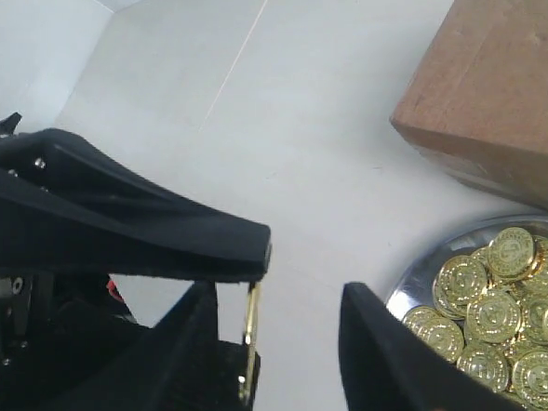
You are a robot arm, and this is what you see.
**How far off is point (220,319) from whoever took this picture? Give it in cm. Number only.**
54

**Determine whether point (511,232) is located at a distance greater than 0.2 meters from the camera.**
yep

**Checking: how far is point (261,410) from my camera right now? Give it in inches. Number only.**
18

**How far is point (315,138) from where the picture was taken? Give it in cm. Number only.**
54

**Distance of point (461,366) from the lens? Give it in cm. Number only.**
31

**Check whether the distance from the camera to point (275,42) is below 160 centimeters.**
yep

